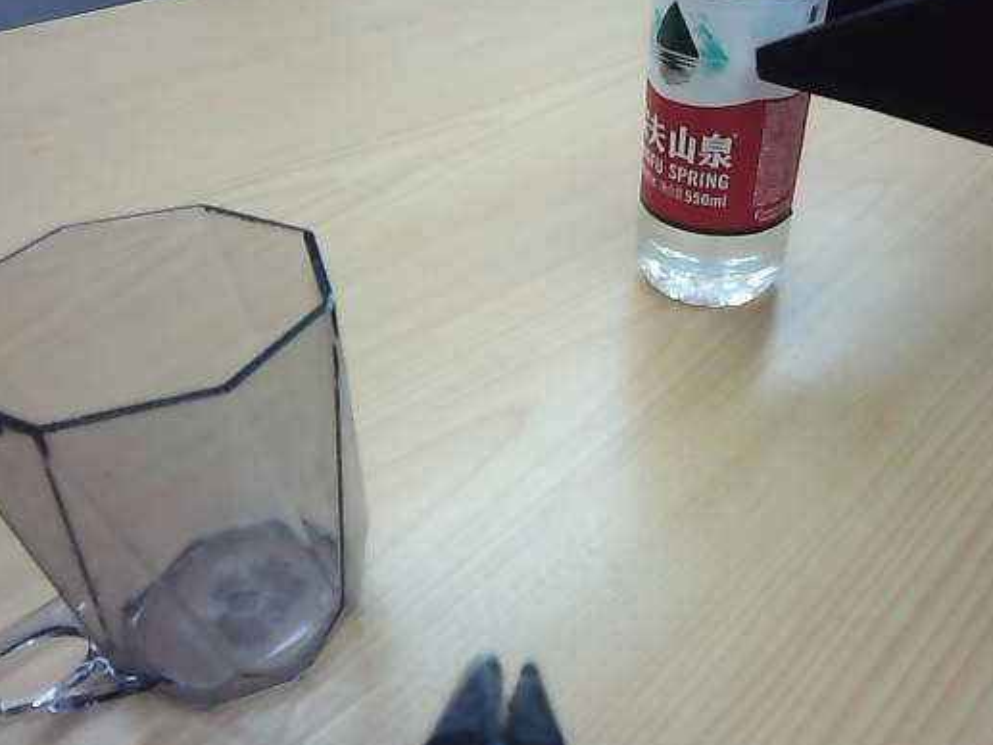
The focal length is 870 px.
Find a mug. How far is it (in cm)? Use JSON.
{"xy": [160, 421], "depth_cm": 15.6}
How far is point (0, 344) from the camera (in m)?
0.190
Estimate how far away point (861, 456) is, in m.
0.294
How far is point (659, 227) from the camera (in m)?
0.350
